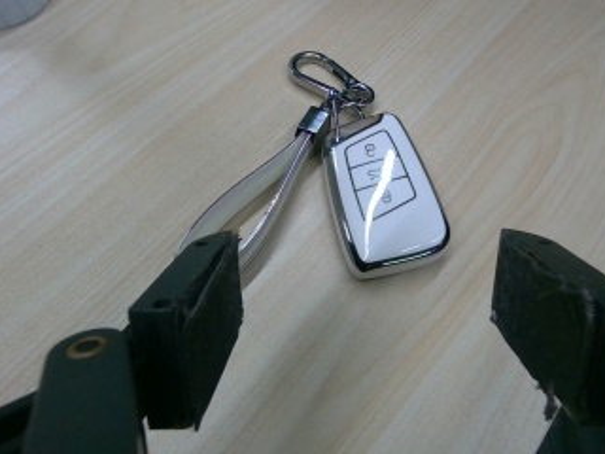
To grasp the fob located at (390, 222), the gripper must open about 4 cm.
